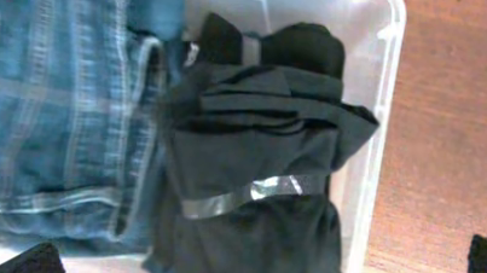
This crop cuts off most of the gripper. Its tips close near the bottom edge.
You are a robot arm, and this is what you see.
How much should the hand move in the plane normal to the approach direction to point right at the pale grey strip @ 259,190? 0.006 m right; 0.077 m down
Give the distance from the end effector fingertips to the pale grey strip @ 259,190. 0.164 m
